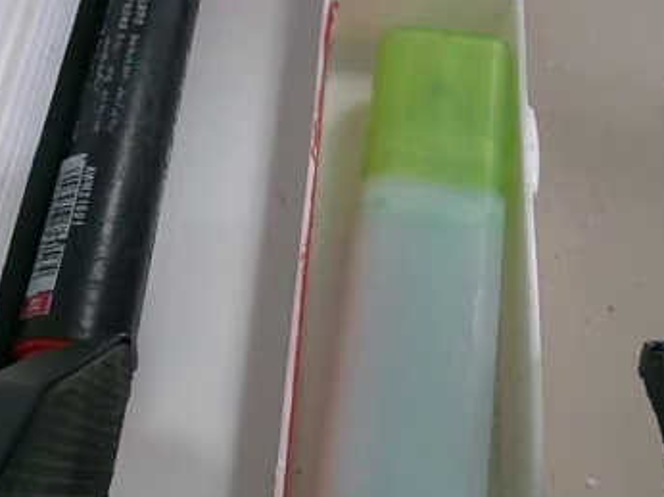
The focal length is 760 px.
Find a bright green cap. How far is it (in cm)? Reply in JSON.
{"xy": [444, 85], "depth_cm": 13.2}
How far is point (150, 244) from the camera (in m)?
0.128
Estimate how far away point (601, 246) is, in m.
0.141
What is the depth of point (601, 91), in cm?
15.4
